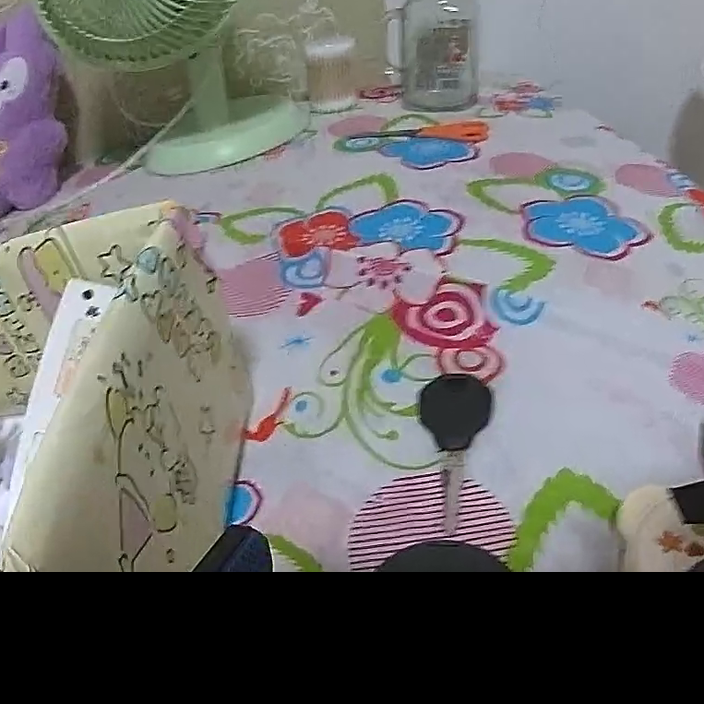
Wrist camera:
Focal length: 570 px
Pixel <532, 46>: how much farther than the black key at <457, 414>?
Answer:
450 mm
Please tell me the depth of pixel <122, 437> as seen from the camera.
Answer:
131 mm
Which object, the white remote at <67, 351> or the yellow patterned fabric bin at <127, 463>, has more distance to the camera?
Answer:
The white remote
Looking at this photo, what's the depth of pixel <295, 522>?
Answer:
194 mm
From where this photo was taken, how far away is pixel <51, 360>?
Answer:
183 mm
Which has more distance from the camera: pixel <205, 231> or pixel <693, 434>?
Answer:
Pixel <205, 231>
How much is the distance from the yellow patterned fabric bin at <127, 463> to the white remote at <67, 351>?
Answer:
75 mm
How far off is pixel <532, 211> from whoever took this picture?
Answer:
355 mm
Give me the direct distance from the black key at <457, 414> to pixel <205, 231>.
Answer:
248 mm
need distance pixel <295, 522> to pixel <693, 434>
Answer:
160 mm
